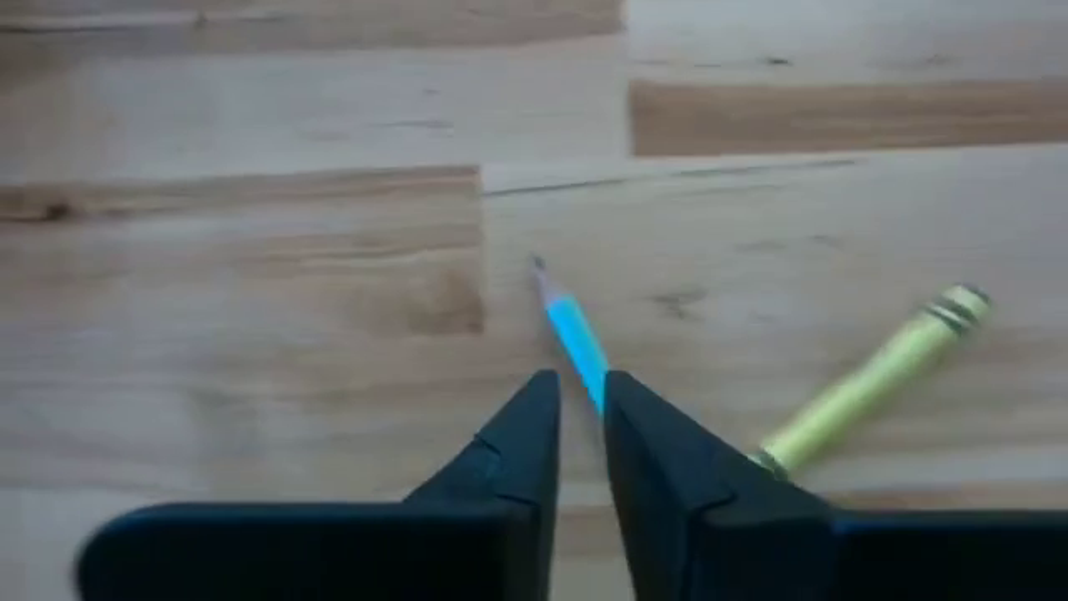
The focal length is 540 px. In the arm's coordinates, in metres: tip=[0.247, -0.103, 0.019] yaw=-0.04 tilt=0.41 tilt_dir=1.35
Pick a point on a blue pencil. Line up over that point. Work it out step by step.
Blue pencil: at (571, 339)
Where the gripper would land: (571, 386)
Gap right in the picture ≈ 0.001 m
Gap up in the picture ≈ 0.011 m
Picture right, in the arm's axes = (cos(yaw), sin(yaw)) = (cos(-0.04), sin(-0.04)) = (0.999, -0.040)
Picture up, in the arm's axes = (-sin(yaw), cos(yaw)) = (0.040, 0.999)
Move = gap right × picture right + gap up × picture up = 0.001 × (0.999, -0.040) + 0.011 × (0.040, 0.999) = (0.001, 0.011) m
Target = tip + move = (0.247, -0.103) + (0.001, 0.011) = (0.248, -0.092) m
Distance to move = √(0.001² + 0.011²) = 0.011 m
Lined up already (within 0.02 m)? 0.011 < 0.02, so yes
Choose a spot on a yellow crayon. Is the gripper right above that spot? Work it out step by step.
Yellow crayon: at (871, 379)
Where the gripper would land: (571, 386)
Gap right in the picture ≈ 0.077 m
Gap up in the picture ≈ 0.001 m
Picture right, in the arm's axes = (cos(yaw), sin(yaw)) = (cos(-0.04), sin(-0.04)) = (0.999, -0.040)
Picture up, in the arm's axes = (-sin(yaw), cos(yaw)) = (0.040, 0.999)
Move = gap right × picture right + gap up × picture up = 0.077 × (0.999, -0.040) + 0.001 × (0.040, 0.999) = (0.077, -0.002) m
Target = tip + move = (0.247, -0.103) + (0.077, -0.002) = (0.324, -0.105) m
Distance to move = √(0.077² + (-0.002)²) = 0.077 m
Lined up (within 0.02 m)? 0.077 ≥ 0.02, so no
